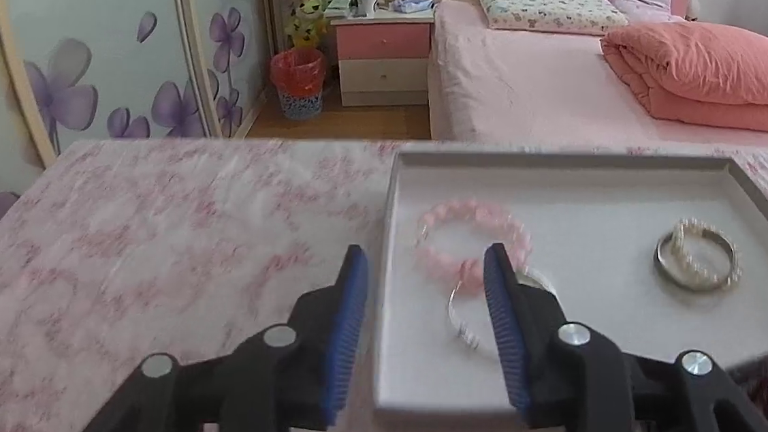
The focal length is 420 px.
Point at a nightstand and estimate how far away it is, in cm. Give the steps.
Location: (385, 50)
Endpoints: (381, 11), (384, 105)
Size in pixels = sqrt((384 - 381)**2 + (105 - 11)**2) = 94 px
Actual size ~ 44.7 cm
Depth = focal length * actual size / size in pixels = 420 * 44.7 / 94 = 199.7 cm
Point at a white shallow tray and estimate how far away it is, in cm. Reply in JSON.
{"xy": [596, 213], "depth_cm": 31.4}
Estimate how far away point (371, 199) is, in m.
0.332
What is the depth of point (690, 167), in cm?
33.3
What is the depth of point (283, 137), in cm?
178.7
